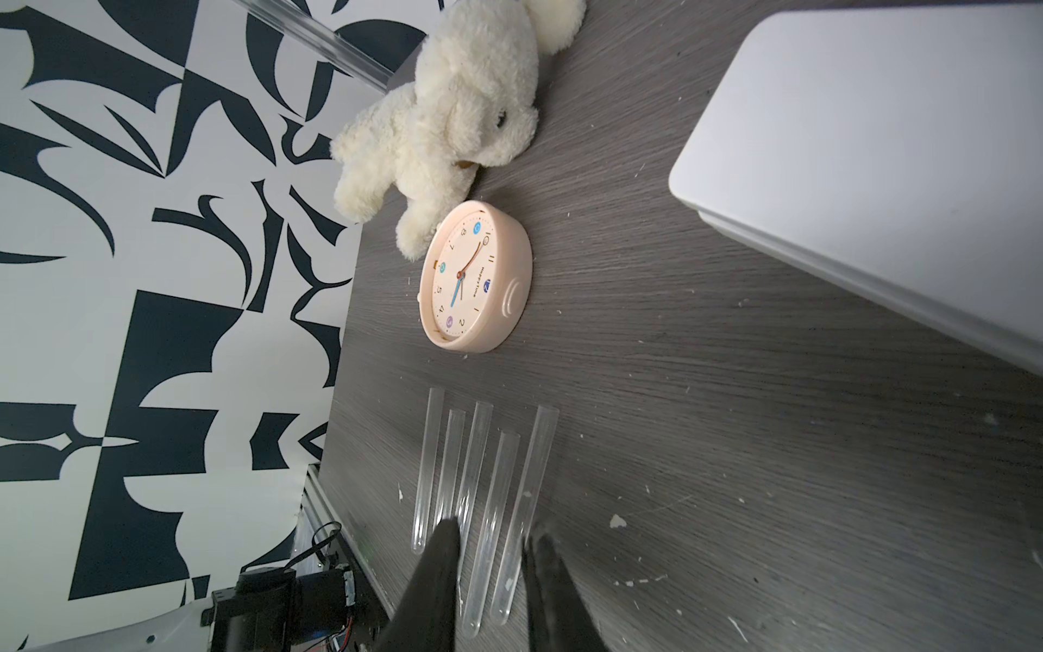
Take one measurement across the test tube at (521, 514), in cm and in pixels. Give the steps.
Physical size: about 15.3 cm
Edge pixels: (495, 622), (549, 407)
Size in pixels = sqrt((549 - 495)^2 + (622 - 407)^2) = 222 px
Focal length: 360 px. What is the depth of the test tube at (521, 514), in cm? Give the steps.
Distance from the camera = focal length * physical size / size in pixels = 360 * 15.3 / 222 = 24.8 cm
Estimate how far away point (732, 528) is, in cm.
17.2
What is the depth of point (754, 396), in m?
0.17
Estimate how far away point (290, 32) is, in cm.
62.6
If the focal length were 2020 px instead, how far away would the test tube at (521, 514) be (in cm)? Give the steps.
Distance from the camera = focal length * physical size / size in pixels = 2020 * 15.3 / 222 = 139.2 cm
